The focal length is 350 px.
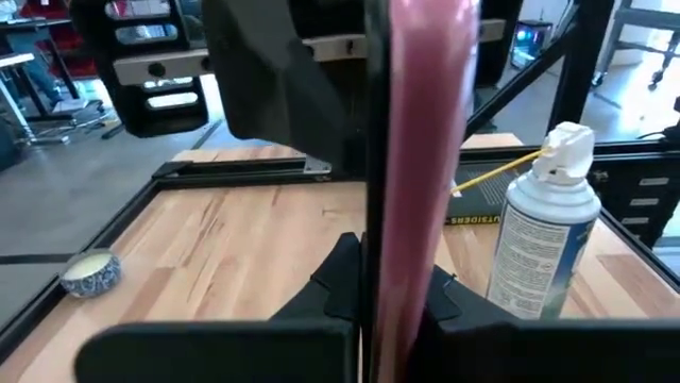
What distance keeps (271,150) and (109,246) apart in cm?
35.5

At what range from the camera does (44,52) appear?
12.138 feet

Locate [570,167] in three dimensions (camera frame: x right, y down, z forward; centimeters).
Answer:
(16.1, -1.9, 24.2)

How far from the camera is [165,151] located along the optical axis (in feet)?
10.070

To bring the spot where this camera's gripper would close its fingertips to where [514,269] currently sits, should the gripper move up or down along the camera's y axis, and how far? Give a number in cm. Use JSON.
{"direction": "down", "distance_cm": 4.0}

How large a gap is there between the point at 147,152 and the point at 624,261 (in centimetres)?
342.4

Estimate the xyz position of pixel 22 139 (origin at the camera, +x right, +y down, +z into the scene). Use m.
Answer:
(-3.127, -0.536, 3.339)

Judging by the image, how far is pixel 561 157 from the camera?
9.43 inches

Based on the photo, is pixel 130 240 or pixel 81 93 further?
pixel 81 93

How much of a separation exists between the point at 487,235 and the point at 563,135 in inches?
10.43

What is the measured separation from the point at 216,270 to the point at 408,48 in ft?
1.541

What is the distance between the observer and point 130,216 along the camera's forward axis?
0.580 meters

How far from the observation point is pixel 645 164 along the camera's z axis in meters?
0.594

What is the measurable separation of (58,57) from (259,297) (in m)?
4.774

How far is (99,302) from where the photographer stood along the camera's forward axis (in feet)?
1.393

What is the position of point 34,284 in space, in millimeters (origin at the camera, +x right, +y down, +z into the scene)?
(-1557, 454, 1725)

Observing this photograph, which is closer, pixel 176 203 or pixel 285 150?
pixel 176 203

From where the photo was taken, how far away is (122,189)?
8.282ft

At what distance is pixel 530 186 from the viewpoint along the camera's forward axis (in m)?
0.259

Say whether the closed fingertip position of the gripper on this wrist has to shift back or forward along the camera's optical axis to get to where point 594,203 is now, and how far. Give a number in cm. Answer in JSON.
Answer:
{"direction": "forward", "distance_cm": 13.8}

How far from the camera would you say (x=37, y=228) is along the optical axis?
2194 mm

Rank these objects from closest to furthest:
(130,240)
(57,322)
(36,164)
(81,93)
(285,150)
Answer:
1. (57,322)
2. (130,240)
3. (285,150)
4. (36,164)
5. (81,93)

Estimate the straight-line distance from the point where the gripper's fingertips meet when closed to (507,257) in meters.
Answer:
0.210

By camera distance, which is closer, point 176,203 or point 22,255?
point 176,203

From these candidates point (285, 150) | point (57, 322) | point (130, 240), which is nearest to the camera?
point (57, 322)

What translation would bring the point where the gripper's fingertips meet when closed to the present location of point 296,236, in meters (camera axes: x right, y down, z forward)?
(-0.078, 0.043, 0.404)

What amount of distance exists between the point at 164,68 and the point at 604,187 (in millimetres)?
733
